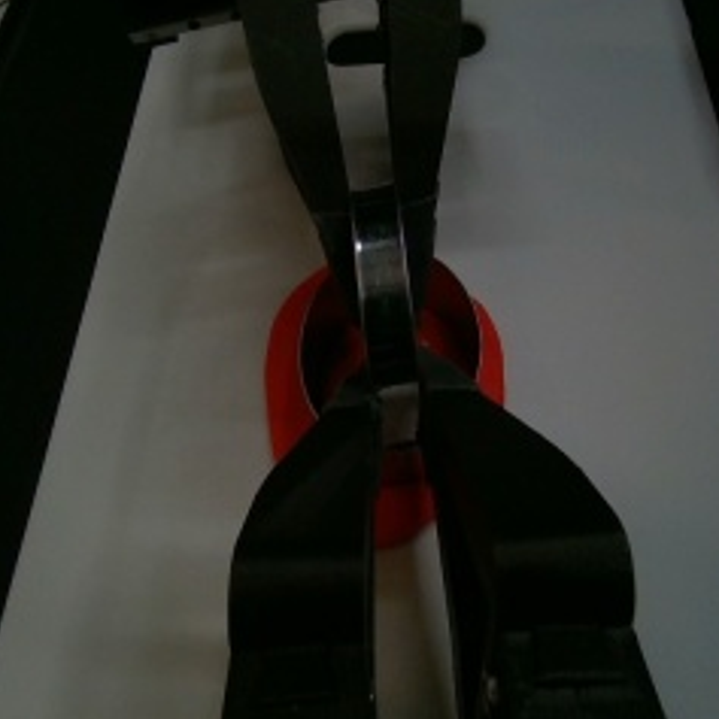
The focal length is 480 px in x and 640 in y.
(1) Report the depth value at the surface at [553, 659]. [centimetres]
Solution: 6.8 cm
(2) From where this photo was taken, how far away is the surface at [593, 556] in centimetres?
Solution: 7.1 cm
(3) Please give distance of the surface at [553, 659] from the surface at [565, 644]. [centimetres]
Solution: 0.3 cm
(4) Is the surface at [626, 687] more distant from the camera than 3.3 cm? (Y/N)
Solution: Y
